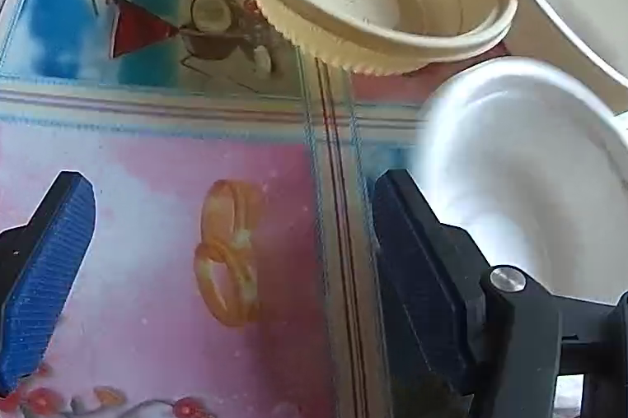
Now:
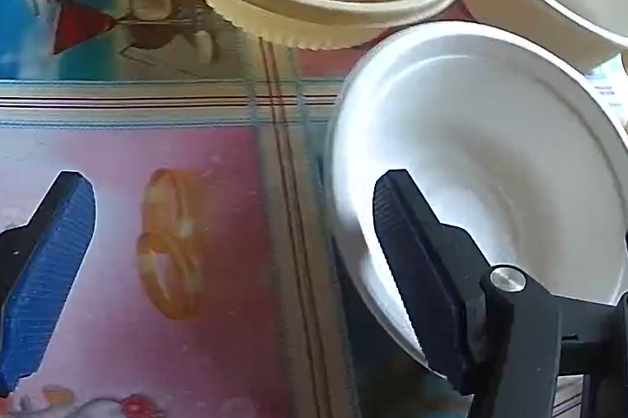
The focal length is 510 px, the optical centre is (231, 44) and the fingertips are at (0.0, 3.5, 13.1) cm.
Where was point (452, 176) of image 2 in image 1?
[489, 205]
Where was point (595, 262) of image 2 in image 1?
[611, 285]
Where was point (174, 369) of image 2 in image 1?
[226, 374]
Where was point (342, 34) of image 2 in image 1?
[394, 63]
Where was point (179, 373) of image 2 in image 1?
[230, 378]
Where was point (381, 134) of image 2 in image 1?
[435, 162]
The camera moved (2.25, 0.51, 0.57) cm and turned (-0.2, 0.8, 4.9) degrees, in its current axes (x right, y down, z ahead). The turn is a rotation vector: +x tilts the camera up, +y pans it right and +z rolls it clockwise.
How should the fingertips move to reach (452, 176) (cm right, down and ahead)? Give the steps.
In image 1: (489, 205)
Lens distortion: too large to triangulate
Depth by eye ≈ 17.0 cm
Right of the camera ≈ 8.1 cm
Down from the camera ≈ 4.8 cm
Offset = (right, down, depth) - fingertips = (8.1, 4.8, 17.0) - (0.0, 3.5, 13.1) = (8.1, 1.3, 3.9) cm
Between the fingers? no
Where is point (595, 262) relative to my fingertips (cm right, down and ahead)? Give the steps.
In image 1: (611, 285)
Lens distortion: too large to triangulate
Depth by eye ≈ 13.4 cm
Right of the camera ≈ 12.9 cm
Down from the camera ≈ 7.7 cm
Offset = (right, down, depth) - fingertips = (12.9, 7.7, 13.4) - (0.0, 3.5, 13.1) = (12.9, 4.2, 0.3) cm
Between the fingers? no
